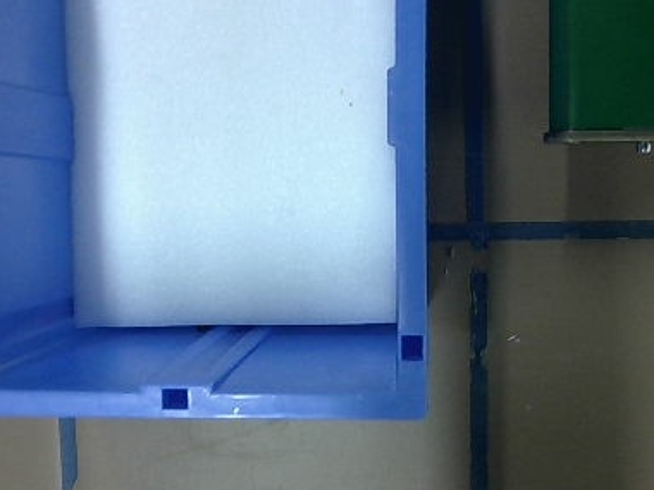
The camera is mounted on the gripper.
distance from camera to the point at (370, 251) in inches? Around 16.5 in
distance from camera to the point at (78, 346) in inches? Around 16.0 in
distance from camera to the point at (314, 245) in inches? Around 16.6 in
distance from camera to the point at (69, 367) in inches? Around 14.3 in
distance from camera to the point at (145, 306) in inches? Around 17.0 in
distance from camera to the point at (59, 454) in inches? Around 18.9 in
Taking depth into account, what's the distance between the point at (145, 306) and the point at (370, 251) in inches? Around 4.8 in
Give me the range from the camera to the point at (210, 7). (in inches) Around 16.6 in
